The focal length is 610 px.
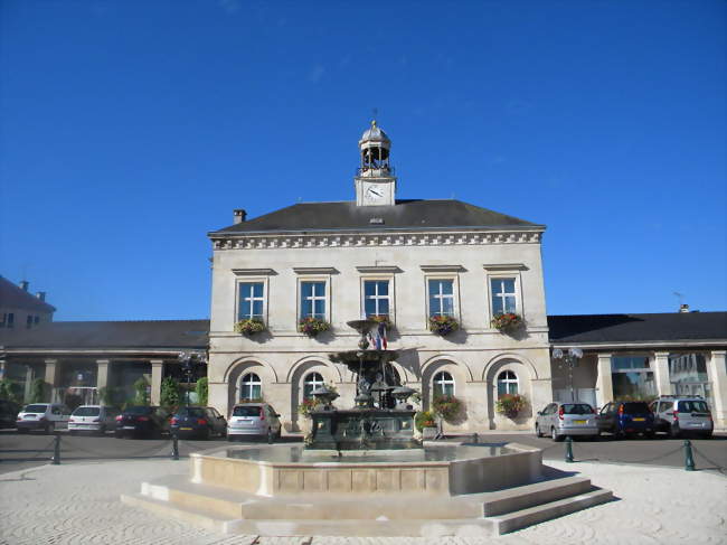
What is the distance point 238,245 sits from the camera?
93.4 ft

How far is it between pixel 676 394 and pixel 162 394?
2393 centimetres

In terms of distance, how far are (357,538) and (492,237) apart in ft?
70.6

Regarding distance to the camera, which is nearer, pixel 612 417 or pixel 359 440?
pixel 359 440

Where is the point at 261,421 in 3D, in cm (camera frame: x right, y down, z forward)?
(-367, 534, 2203)

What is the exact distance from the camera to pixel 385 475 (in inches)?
346

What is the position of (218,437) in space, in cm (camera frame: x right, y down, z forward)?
(-586, 665, 2484)

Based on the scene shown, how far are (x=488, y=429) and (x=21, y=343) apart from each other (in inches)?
941

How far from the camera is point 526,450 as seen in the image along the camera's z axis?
37.0ft

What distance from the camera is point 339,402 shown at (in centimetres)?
2711

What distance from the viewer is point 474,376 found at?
2669 centimetres

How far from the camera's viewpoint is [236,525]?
810 centimetres

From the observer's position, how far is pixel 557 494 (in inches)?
387

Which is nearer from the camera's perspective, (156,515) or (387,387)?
(156,515)

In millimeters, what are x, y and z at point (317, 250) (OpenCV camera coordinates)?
(-2131, -1027, 28188)

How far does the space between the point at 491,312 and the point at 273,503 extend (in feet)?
65.8

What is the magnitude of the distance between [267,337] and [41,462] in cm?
1225

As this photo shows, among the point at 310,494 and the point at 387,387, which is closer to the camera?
the point at 310,494

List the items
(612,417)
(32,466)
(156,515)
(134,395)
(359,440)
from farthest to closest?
(134,395) → (612,417) → (32,466) → (359,440) → (156,515)

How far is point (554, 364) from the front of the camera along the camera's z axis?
29078mm

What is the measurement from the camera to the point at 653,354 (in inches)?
1112

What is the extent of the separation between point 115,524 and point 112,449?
12.3 m

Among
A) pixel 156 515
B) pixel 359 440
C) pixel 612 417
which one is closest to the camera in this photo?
pixel 156 515
